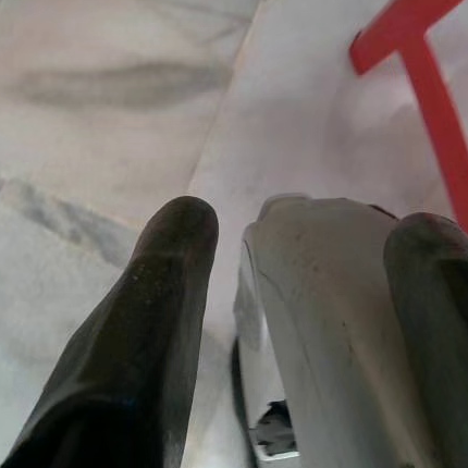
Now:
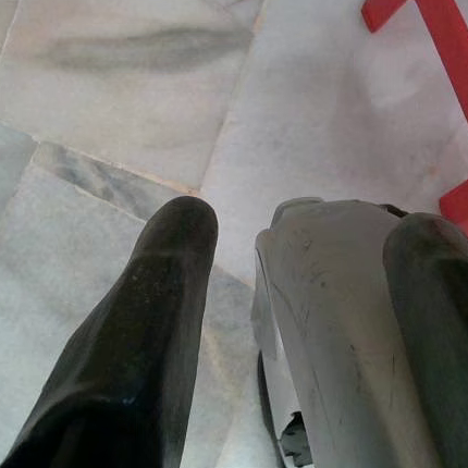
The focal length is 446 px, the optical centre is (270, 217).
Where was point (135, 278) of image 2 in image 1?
on the gripper
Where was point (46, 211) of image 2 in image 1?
[12, 252]
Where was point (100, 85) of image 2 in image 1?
[72, 121]
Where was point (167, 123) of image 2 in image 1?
[139, 164]
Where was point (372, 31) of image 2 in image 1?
[359, 74]
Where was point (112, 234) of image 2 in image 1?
[79, 278]
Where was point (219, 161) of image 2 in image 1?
hidden
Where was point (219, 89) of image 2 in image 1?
[195, 130]
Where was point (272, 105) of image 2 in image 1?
[249, 148]
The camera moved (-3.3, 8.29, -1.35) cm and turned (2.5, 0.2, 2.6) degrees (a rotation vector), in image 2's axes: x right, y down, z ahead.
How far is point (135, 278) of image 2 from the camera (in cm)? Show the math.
Match in image 1: it moves with the camera, so can't triangulate
Depth by eye ≈ 6.7 cm
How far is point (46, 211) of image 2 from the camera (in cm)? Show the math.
Match in image 1: (12, 252)
Lens distortion: small
With the camera's turn undone = (12, 252) rotated by (-2.5, -0.2, -2.6) degrees = (11, 284)
Disparity in y = 284 - 211 = 73 px
Pixels from centre = 284 - 217 = 67 px
Depth = (focal length * move down - pixels from centre * move ahead) / disparity = (446 * 8.29 - 67 * (-1.35)) / 73 = (3697.34 - (-90.45)) / 73 = 3787.79 / 73 = 51.9 cm
